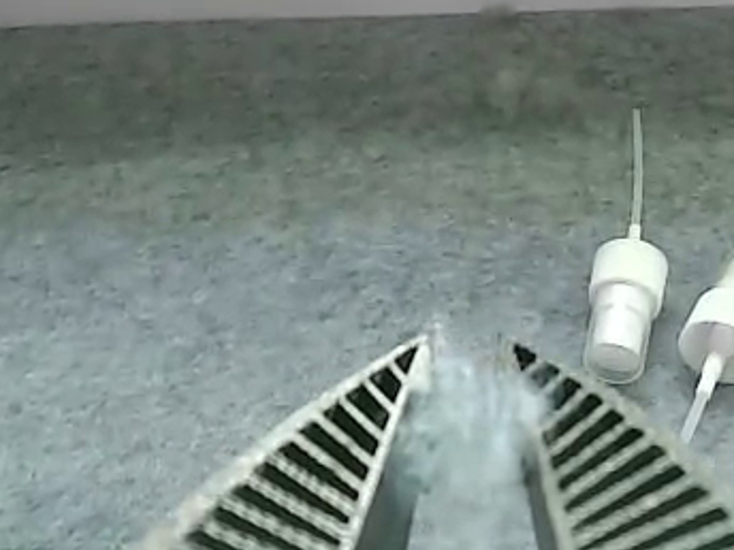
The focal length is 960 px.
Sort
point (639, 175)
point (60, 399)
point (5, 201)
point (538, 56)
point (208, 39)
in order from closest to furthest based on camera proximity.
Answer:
point (60, 399), point (639, 175), point (5, 201), point (538, 56), point (208, 39)

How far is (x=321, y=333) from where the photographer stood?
306mm

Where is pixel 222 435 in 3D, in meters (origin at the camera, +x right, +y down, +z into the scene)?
(-0.040, 0.045, 0.281)

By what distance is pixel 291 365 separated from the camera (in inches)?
11.72

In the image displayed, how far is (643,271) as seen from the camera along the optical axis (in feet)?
0.912

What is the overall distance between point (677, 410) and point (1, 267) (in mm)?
234

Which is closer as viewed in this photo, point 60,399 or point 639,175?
point 60,399

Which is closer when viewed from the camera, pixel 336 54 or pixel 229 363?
pixel 229 363

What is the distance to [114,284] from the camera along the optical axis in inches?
13.32

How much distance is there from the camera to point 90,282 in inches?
13.42

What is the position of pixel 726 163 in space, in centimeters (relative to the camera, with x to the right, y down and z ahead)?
(13.3, -4.1, 34.3)

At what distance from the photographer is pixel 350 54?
43.8cm

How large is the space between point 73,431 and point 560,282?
152 mm

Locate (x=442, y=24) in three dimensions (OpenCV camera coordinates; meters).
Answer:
(0.035, -0.118, 0.448)

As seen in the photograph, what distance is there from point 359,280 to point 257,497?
0.718ft

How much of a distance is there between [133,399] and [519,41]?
0.780 feet

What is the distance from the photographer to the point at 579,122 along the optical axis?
1.228 ft

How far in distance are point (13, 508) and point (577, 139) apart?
0.228 metres

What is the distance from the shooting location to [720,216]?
322 millimetres

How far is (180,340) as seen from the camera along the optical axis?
1.028 feet

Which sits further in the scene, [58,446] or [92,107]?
[92,107]

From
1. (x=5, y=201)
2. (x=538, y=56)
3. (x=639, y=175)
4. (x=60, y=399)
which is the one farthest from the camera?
(x=538, y=56)

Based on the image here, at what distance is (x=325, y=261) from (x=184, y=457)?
0.279 feet
